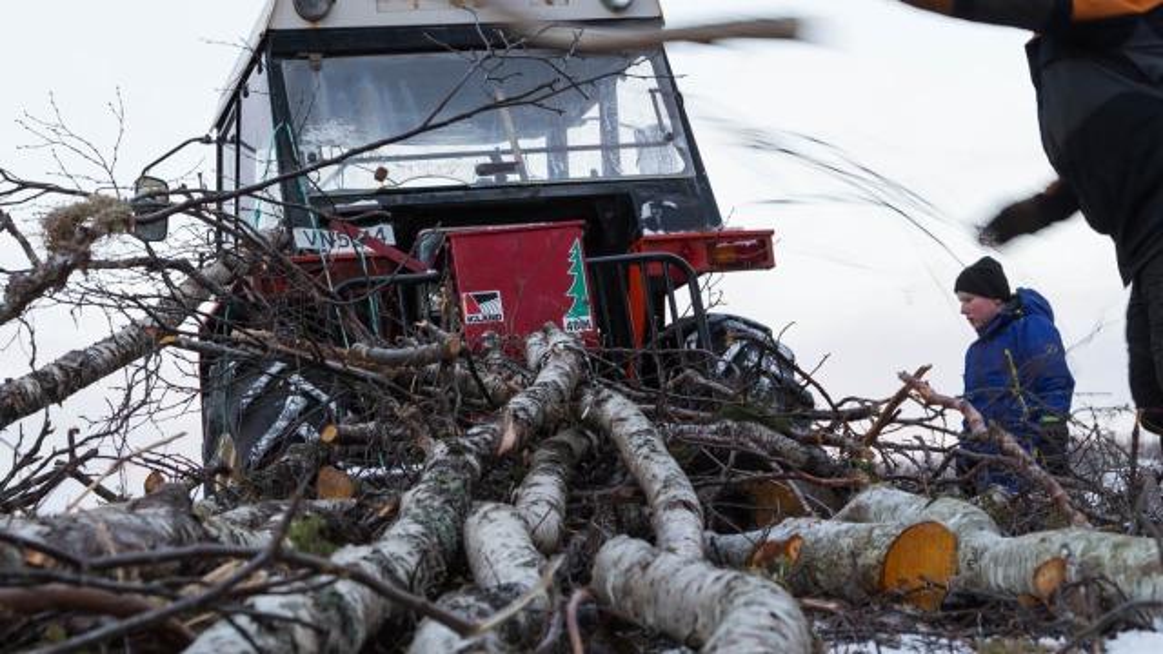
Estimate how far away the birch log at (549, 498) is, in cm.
453.5
